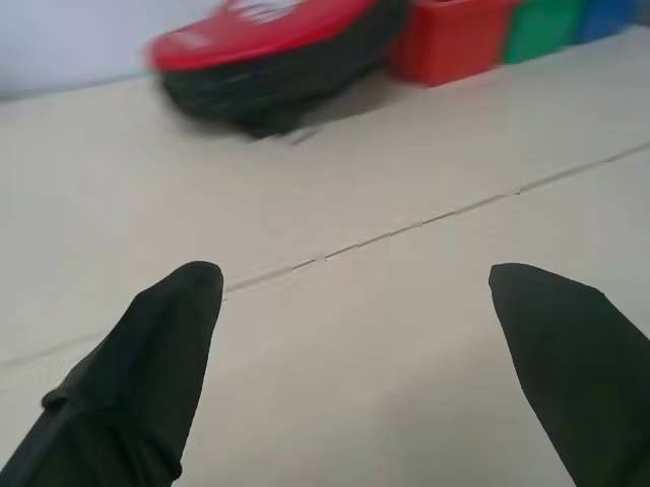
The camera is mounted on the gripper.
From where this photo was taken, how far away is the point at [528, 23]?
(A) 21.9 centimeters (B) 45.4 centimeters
(B)

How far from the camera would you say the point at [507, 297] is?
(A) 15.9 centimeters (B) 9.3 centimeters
(B)

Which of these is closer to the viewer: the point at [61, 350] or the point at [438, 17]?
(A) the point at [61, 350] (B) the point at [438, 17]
(A)

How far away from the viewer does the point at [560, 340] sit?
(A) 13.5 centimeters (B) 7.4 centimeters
(B)

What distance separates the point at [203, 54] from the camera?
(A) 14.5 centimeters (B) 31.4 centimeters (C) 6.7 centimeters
(B)

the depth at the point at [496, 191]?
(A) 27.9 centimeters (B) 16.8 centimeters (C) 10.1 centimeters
(A)

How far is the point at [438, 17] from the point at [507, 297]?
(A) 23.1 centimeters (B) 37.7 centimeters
(B)

